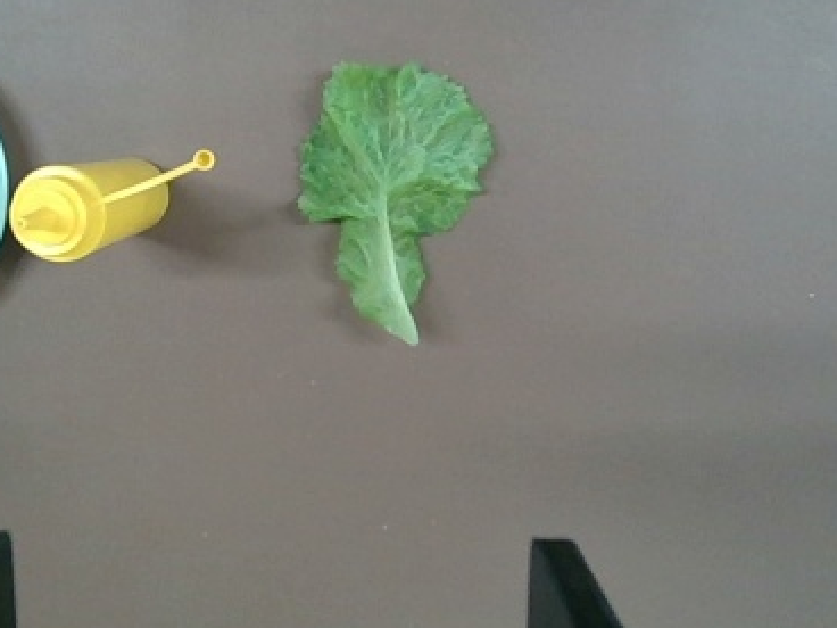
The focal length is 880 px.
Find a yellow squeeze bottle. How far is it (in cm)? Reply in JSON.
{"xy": [76, 210], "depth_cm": 41.8}
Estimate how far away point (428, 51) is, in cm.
55.1
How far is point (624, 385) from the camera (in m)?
0.572
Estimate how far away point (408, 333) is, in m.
0.533
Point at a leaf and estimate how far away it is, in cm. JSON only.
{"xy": [401, 144], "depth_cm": 54.0}
